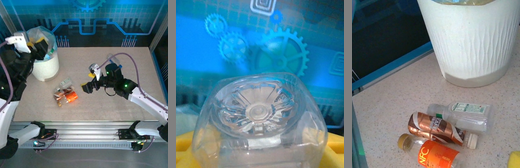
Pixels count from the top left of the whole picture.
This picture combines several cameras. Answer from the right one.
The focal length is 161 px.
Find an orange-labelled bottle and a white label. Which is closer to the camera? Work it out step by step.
Orange-labelled bottle: pixel (438, 159), depth ≈ 31.5 cm
White label: pixel (470, 108), depth ≈ 36.7 cm
Compare the depths: 31.5 < 36.7
Closer to the camera: orange-labelled bottle
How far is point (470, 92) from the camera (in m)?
0.475
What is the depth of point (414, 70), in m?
0.616
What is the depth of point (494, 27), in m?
0.330
